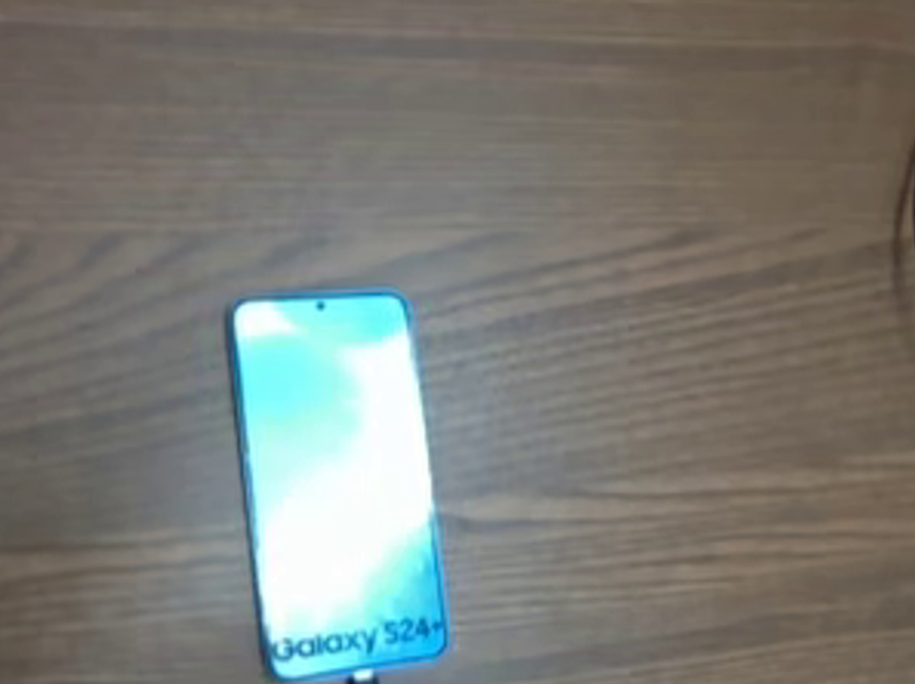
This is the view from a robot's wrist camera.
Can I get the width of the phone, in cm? Approx. 7.5 cm
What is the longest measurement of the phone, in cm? Approx. 15.6 cm
